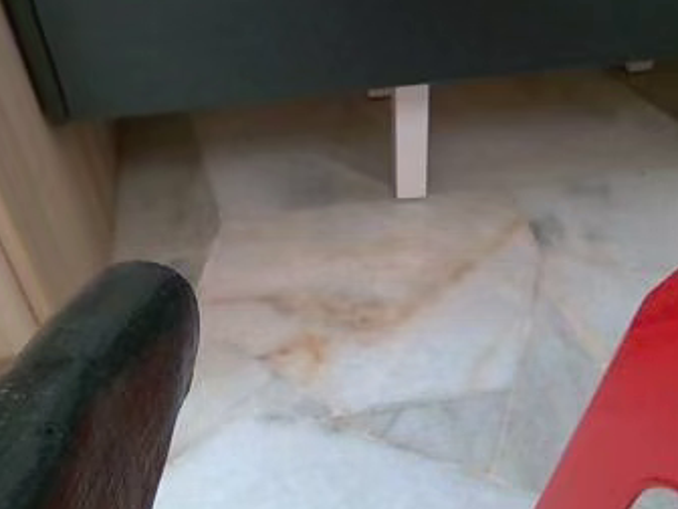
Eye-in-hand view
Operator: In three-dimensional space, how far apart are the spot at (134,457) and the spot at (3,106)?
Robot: 66.1 cm
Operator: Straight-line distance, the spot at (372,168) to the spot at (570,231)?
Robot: 27.8 cm
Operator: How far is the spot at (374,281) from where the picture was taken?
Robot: 94.0 cm
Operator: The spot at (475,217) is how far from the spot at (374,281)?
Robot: 16.9 cm
